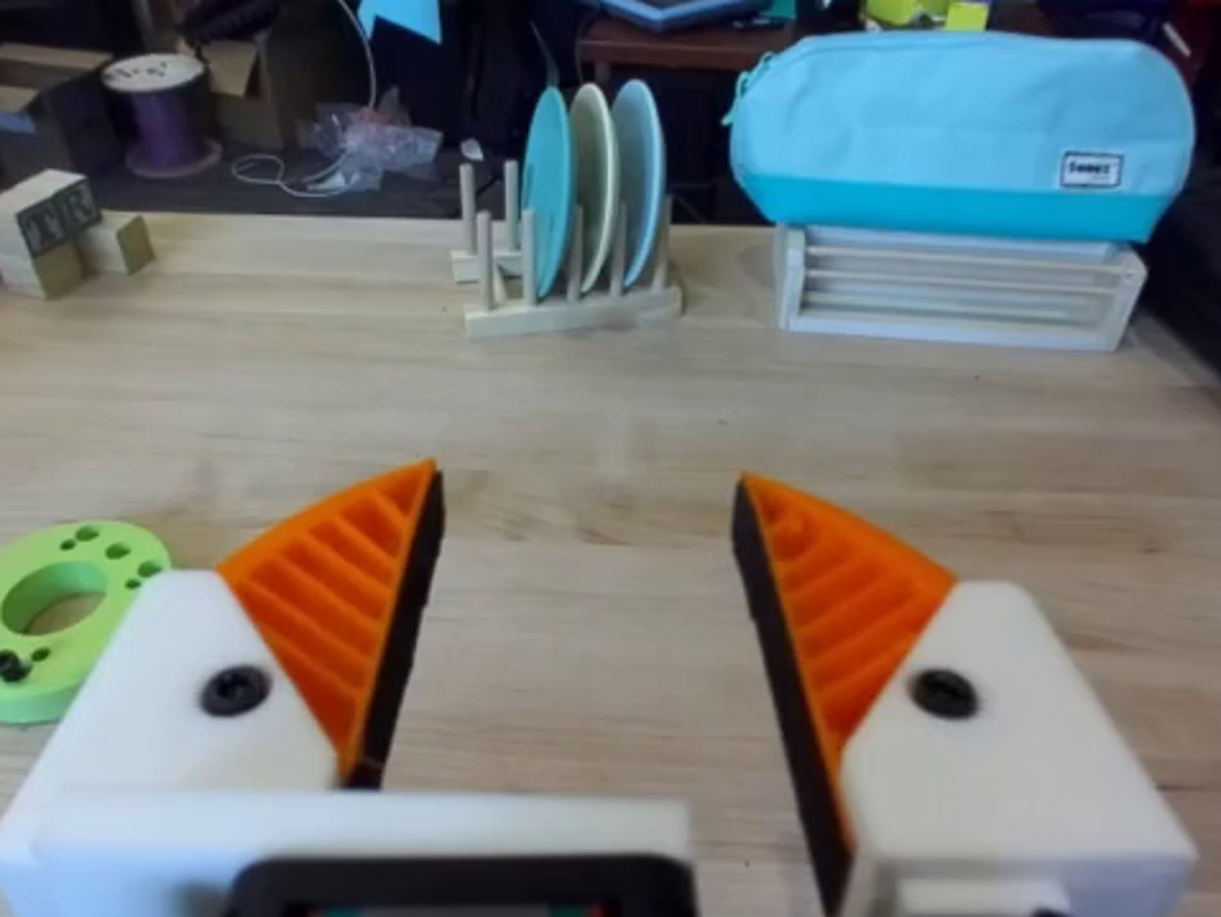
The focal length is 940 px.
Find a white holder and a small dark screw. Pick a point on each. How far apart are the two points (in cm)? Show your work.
White holder: pixel (869, 282), depth ≈ 51.8 cm
Small dark screw: pixel (238, 688), depth ≈ 12.3 cm
Offset in the image plane ≈ 24.3 cm
Depth offset = 51.8 - 12.3 = 39.5 cm
Straight-line distance = sqrt(offset in the image plane^2 + depth offset^2) = sqrt(24.3^2 + 39.5^2) = 46.4 cm
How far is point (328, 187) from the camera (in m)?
2.818
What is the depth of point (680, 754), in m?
0.322
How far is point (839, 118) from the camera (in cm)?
49.5
